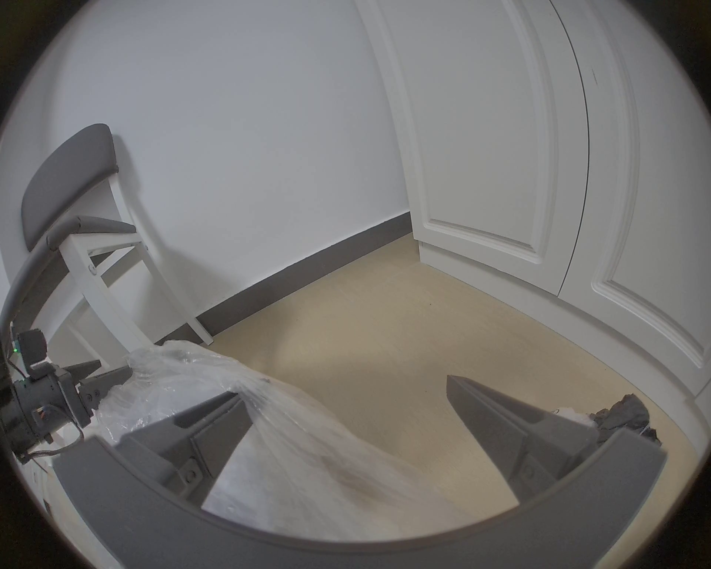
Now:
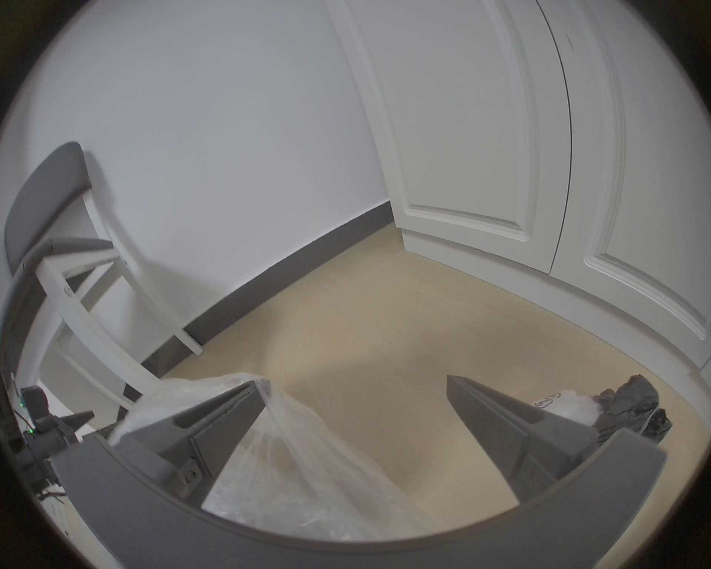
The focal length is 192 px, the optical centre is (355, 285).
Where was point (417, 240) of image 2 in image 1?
[433, 253]
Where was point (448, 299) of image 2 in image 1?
[459, 312]
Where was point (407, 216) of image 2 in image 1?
[426, 229]
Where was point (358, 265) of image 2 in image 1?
[373, 272]
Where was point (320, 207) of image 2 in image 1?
[341, 213]
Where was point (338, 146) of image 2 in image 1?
[363, 155]
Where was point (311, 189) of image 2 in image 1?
[334, 194]
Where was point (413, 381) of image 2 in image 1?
[420, 388]
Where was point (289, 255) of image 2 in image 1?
[307, 256]
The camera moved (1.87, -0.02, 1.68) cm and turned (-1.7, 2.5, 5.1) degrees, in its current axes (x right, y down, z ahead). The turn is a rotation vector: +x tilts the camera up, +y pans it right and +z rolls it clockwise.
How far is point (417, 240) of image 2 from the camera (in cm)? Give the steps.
Match in image 1: (433, 253)
Lens distortion: small
Without the rotation = (433, 253) rotated by (1.7, -2.5, -5.1) degrees = (420, 241)
Shift in x = 420 - 417 = 3 px, too small to triangulate
Estimated depth ≈ 51.7 cm
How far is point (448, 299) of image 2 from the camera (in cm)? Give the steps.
Match in image 1: (459, 312)
Lens distortion: too large to triangulate
Estimated depth ≈ 39.7 cm
